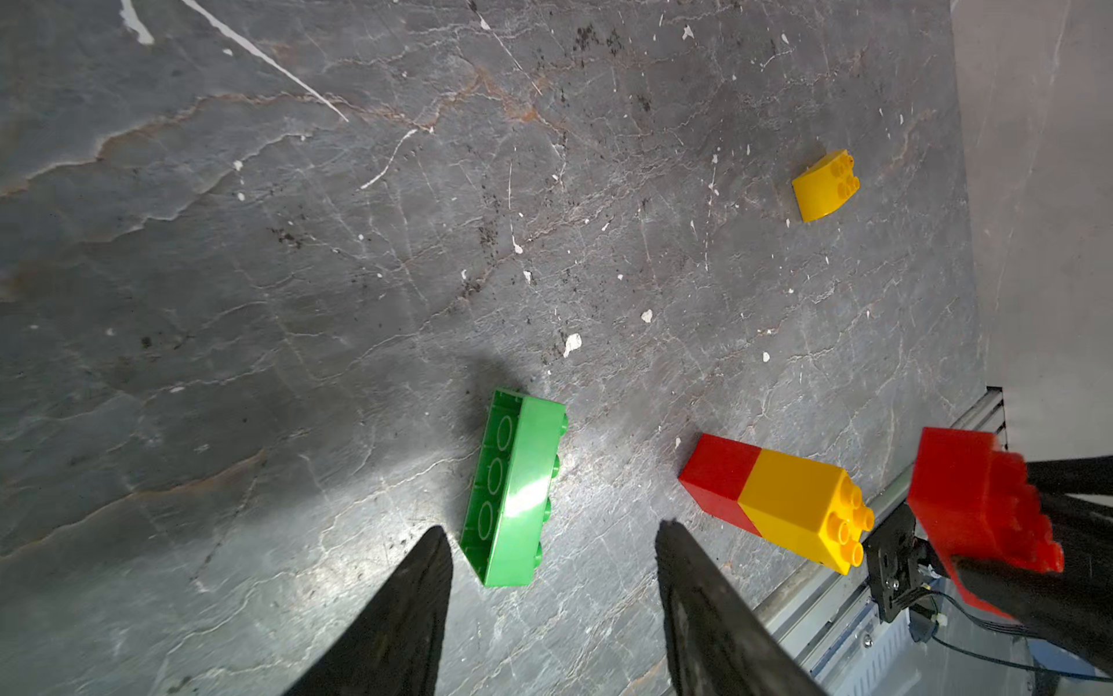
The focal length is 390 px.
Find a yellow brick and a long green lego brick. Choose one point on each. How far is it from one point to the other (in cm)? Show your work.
Yellow brick: at (801, 496), depth ≈ 17.5 cm
Long green lego brick: at (527, 424), depth ≈ 14.3 cm
Offset in the image plane ≈ 12.7 cm
Depth offset = 17.5 - 14.3 = 3.2 cm
Distance = sqrt(offset in the image plane^2 + depth offset^2) = sqrt(12.7^2 + 3.2^2) = 13.1 cm
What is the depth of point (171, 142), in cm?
12.0
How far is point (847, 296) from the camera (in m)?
0.326
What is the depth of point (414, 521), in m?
0.153
